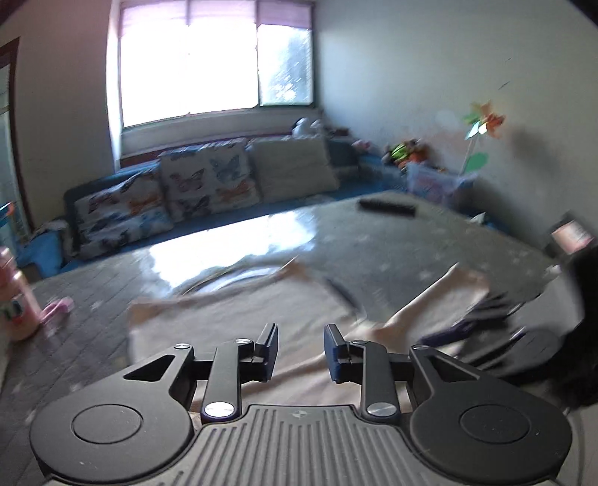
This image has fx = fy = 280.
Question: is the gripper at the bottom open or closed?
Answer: it's open

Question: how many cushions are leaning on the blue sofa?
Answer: there are three cushions on the sofa.

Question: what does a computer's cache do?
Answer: it keeps often-used data close at hand so it can be fetched faster.

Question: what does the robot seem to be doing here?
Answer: it looks like it's handling or folding a piece of pale fabric on a table.

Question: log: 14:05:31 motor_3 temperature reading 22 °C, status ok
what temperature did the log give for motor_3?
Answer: the log gave 22 °C for motor_3.

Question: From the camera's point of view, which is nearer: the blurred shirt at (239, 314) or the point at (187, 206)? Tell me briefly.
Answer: The blurred shirt at (239, 314) is closest.

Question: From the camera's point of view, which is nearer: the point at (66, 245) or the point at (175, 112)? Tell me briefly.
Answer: The nearer one is the point at (66, 245).

